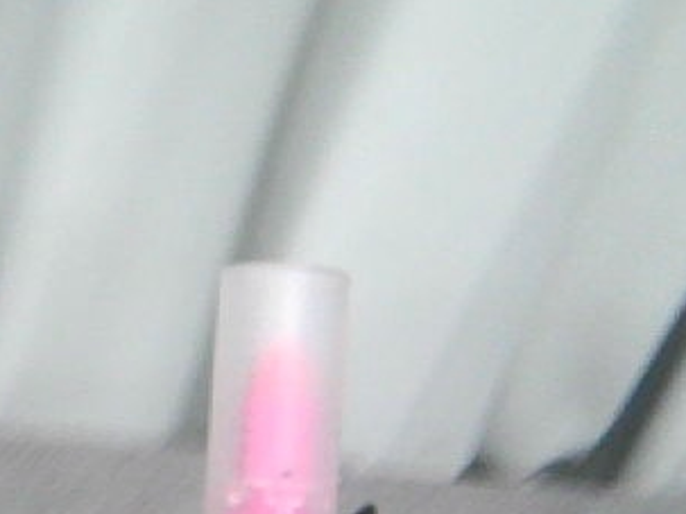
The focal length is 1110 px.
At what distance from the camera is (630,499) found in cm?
57.6

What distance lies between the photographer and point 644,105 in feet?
1.596

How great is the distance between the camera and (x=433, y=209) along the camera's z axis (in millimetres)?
435

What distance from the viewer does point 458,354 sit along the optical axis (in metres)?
0.479

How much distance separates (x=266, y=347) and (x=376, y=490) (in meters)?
0.401

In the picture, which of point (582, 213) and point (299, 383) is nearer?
point (299, 383)

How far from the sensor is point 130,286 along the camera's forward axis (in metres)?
0.419

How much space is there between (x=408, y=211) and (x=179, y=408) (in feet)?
0.427

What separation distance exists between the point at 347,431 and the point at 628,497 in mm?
172

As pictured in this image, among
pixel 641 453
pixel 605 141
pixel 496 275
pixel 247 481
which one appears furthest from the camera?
pixel 641 453

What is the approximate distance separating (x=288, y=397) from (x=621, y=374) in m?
0.493

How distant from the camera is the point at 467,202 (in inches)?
17.12

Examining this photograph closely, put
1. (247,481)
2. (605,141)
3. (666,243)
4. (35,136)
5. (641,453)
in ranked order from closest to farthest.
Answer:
(247,481)
(35,136)
(605,141)
(666,243)
(641,453)

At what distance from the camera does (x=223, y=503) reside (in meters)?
0.109

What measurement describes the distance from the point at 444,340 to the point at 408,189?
0.249 ft

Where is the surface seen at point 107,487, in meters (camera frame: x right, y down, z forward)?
(-0.094, 0.093, 0.440)

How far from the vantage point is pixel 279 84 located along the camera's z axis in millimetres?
408

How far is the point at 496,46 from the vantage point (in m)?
0.403

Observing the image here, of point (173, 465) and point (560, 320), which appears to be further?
point (560, 320)

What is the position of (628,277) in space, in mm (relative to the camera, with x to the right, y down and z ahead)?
(135, 10, 542)

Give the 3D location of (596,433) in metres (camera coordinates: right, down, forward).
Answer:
(0.134, 0.094, 0.602)

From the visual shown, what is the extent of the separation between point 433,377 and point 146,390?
0.123m

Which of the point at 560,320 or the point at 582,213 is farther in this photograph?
the point at 560,320
